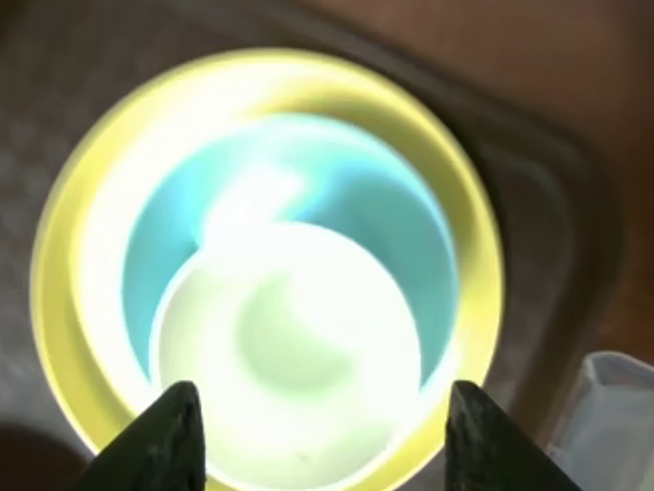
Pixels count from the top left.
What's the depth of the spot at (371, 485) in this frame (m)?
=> 0.256 m.
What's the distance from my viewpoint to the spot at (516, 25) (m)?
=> 0.295 m.
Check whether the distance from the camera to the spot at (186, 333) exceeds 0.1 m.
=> Yes.
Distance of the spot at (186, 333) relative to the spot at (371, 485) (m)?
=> 0.094 m.
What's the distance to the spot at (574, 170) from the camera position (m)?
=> 0.287 m.
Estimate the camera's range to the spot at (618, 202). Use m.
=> 0.285 m.
